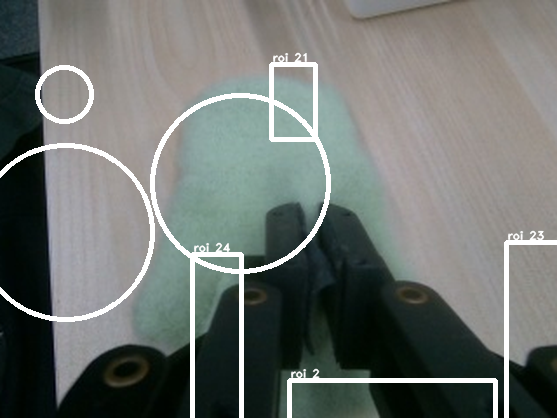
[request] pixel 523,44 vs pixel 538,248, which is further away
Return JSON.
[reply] {"estimate": "pixel 523,44"}
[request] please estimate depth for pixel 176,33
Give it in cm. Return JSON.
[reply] {"estimate_cm": 16.8}
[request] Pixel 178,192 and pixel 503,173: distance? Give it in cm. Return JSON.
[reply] {"estimate_cm": 11.9}
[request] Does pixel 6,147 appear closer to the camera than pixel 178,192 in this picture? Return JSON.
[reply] {"estimate": false}
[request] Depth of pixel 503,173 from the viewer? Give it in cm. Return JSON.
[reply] {"estimate_cm": 14.1}
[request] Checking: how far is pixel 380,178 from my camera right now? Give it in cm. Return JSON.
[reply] {"estimate_cm": 14.0}
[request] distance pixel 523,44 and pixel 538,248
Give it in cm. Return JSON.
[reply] {"estimate_cm": 9.1}
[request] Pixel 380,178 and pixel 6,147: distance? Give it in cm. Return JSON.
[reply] {"estimate_cm": 22.1}
